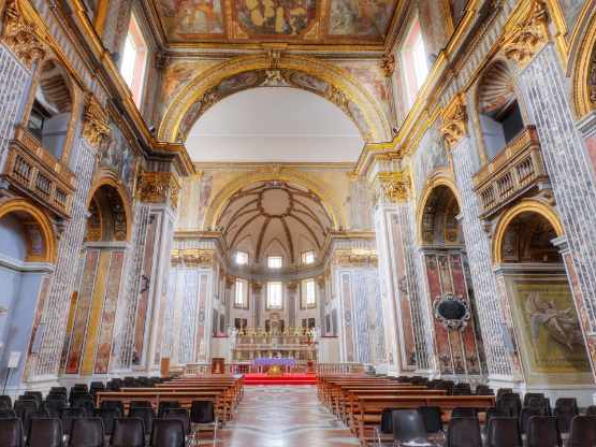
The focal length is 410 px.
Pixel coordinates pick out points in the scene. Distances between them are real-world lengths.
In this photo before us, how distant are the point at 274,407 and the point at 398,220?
23.2 ft

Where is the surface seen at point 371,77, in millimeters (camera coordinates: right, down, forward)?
(2778, -5594, 15768)

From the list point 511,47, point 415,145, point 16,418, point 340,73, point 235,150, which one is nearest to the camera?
point 16,418

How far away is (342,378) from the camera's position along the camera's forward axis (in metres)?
11.7

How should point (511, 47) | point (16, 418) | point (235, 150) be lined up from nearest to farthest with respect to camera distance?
point (16, 418)
point (511, 47)
point (235, 150)

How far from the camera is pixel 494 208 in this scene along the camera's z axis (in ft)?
27.4

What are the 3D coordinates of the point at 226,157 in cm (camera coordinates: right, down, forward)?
(-432, -393, 2393)

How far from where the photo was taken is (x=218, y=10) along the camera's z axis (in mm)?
14938

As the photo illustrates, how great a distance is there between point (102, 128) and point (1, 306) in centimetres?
482

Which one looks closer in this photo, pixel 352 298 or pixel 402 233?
pixel 402 233

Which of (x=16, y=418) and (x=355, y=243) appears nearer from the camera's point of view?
(x=16, y=418)

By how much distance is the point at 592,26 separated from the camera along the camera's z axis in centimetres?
621

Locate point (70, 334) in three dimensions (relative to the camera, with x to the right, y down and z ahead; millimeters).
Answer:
(-5890, 2873, 10141)

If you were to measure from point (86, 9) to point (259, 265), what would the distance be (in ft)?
91.6

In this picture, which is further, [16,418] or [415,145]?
[415,145]

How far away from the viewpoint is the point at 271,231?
117 ft

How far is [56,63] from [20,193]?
310 centimetres

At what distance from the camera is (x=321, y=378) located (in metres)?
13.0

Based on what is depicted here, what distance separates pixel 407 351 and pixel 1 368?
10323 millimetres

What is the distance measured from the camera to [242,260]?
3465 centimetres

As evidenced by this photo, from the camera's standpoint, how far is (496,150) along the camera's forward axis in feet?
30.4

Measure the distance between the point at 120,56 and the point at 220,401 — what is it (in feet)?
31.5

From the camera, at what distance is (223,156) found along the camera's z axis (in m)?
23.8
